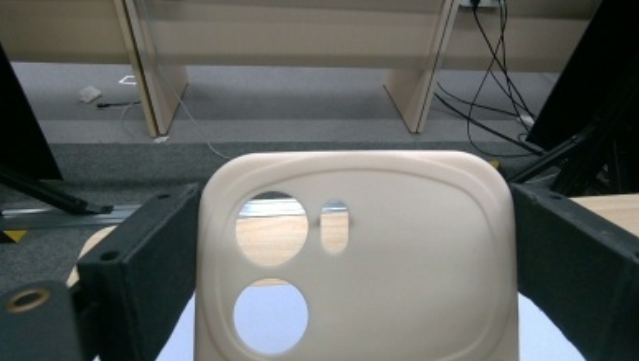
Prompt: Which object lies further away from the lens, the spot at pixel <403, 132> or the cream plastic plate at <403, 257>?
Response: spot at pixel <403, 132>

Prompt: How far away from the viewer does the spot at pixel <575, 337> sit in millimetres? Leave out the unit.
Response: 75

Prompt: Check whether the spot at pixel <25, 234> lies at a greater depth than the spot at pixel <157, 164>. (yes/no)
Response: No.

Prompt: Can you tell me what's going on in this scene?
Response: A beige piece that looks like the back of a phone case is held up between dark gripper fingers. Behind it are a grey carpeted floor, light-coloured desk panels and some loose cables. Part of a pale wooden surface shows near the bottom.

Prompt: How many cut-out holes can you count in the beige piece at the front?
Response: There are three cut-out holes in it.

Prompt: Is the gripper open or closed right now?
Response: Partly open, with its jaws around something.

